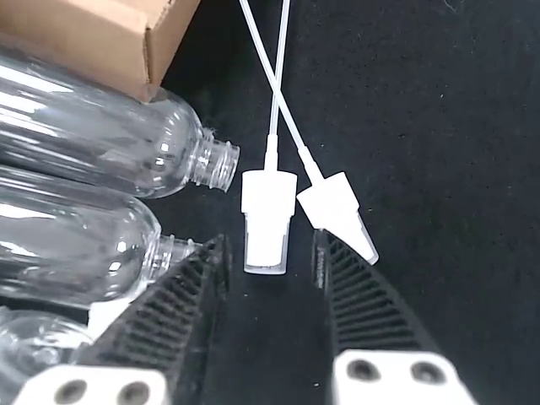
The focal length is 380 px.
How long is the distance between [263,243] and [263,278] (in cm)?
1.7

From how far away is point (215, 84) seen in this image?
0.578 feet

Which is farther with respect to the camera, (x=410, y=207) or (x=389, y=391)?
(x=410, y=207)

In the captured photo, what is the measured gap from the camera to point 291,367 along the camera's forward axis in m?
0.165

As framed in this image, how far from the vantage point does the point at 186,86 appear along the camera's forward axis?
0.567 feet

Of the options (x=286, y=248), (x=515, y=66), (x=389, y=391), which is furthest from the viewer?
(x=515, y=66)

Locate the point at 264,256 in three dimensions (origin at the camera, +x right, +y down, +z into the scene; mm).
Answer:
(0, 25, 161)

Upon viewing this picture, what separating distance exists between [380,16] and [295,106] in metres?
0.073

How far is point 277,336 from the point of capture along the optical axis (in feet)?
0.543

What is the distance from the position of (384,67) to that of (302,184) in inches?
3.10

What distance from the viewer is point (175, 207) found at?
0.162 m

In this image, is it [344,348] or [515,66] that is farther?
[515,66]

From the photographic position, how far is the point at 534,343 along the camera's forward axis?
0.194 metres

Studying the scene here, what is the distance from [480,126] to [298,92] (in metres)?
0.104

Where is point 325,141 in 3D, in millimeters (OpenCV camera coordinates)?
(29, -27, 185)

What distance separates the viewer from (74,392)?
73 mm

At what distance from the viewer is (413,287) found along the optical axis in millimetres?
183

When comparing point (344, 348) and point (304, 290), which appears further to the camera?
point (304, 290)

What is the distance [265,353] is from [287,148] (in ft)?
0.300

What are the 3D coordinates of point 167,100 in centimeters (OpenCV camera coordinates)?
(-3.4, -3.4, 13.4)

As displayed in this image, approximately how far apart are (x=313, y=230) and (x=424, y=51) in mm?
119

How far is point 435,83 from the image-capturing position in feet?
0.676

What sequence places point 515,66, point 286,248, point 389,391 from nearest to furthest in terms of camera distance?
point 389,391, point 286,248, point 515,66
